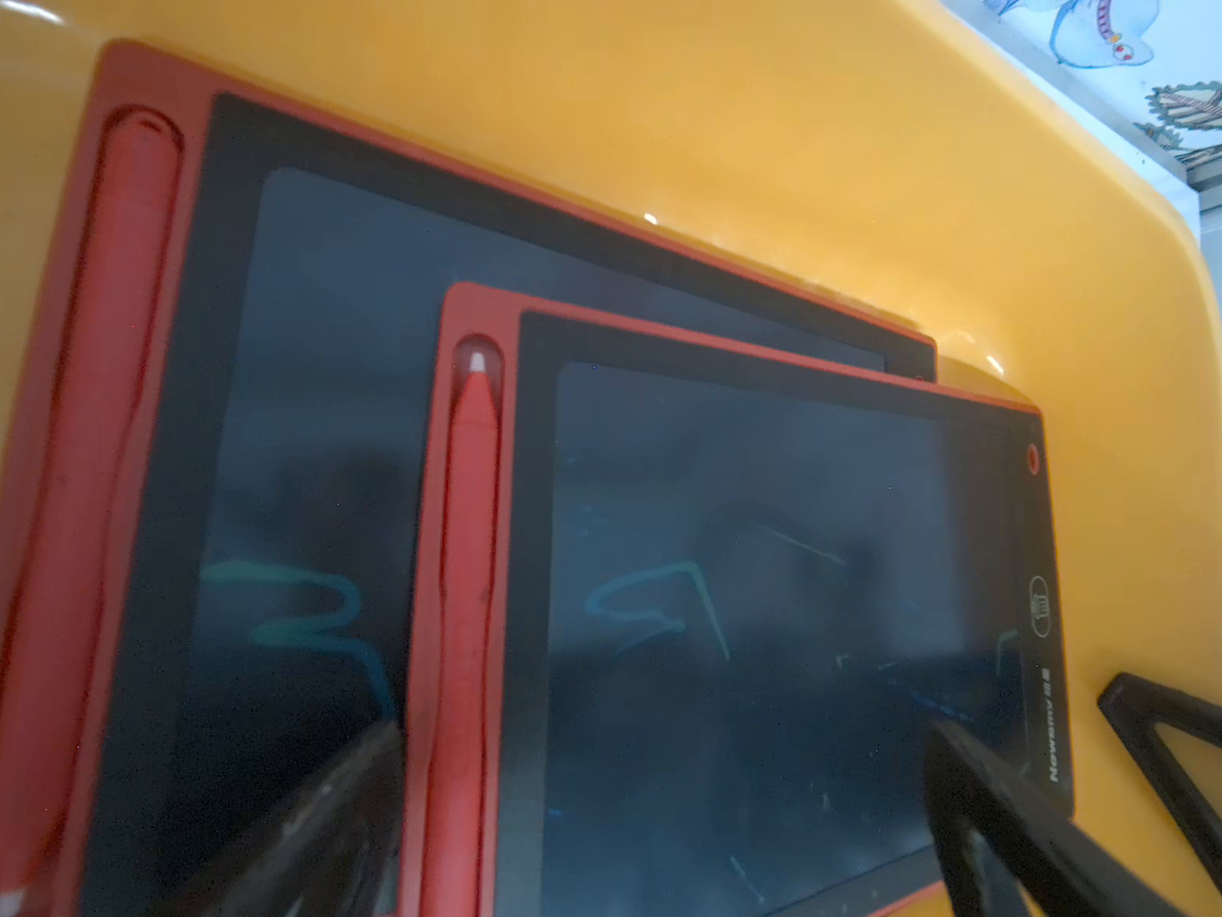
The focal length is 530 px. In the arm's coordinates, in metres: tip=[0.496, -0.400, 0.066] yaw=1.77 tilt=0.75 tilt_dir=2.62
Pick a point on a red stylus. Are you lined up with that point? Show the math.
Red stylus: at (453, 801)
Spot straight below the gripper: (612, 710)
Gap right in the image ~ -0.033 m
Gap up in the image ~ -0.010 m
Image right, in the arm's axes = (cos(yaw), sin(yaw)) = (cos(1.77), sin(1.77)) = (-0.198, 0.980)
Image up, in the arm's axes = (-sin(yaw), cos(yaw)) = (-0.980, -0.198)
Move = gap right * image right + gap up * image up = -0.033 * (-0.198, 0.980) + (-0.010) * (-0.980, -0.198) = (0.016, -0.030) m
Target = tip + move = (0.496, -0.400) + (0.016, -0.030) = (0.512, -0.430) m
Length of the move = sqrt(0.016**2 + (-0.030)**2) = 0.034 m
Lined up (within 0.02 m)? 0.034 >= 0.02, so no
